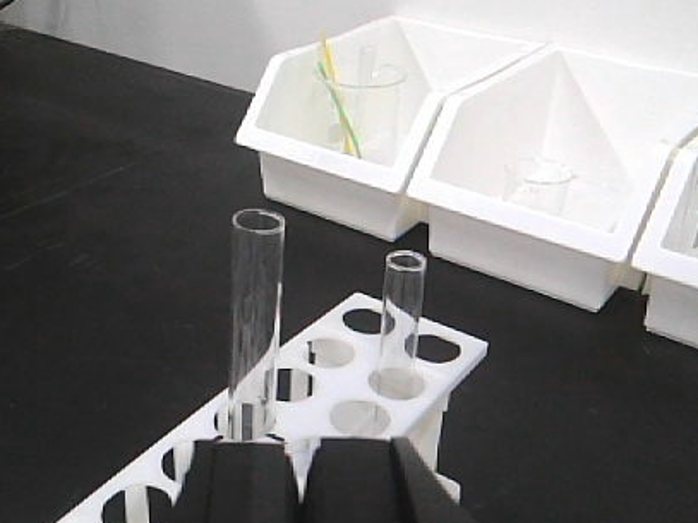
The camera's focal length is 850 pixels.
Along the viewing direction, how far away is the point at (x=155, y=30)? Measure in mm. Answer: Approximately 1012 millimetres.
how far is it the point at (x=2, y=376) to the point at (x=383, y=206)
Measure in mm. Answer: Approximately 289 millimetres.
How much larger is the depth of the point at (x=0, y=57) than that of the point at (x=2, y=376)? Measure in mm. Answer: Approximately 565 millimetres.
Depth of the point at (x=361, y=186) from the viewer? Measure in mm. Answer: Approximately 636 millimetres.
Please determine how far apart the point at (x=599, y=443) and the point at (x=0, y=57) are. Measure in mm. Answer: Approximately 904 millimetres.
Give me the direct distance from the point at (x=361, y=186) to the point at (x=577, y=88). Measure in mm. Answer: Approximately 239 millimetres.
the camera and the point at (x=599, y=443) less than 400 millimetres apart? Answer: No.
